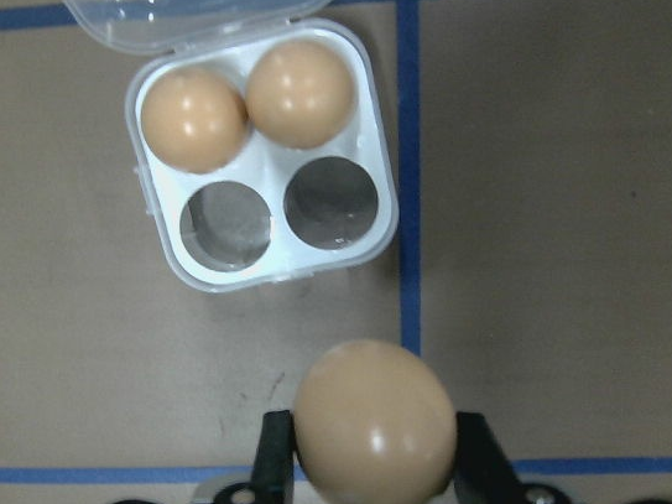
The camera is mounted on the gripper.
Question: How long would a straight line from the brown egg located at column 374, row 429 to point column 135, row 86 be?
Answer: approx 20.2 centimeters

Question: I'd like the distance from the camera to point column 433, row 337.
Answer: Estimated at 28.6 centimeters.

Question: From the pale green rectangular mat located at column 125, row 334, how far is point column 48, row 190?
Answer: I can't find the pale green rectangular mat in this picture.

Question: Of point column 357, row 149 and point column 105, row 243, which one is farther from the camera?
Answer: That's point column 105, row 243.

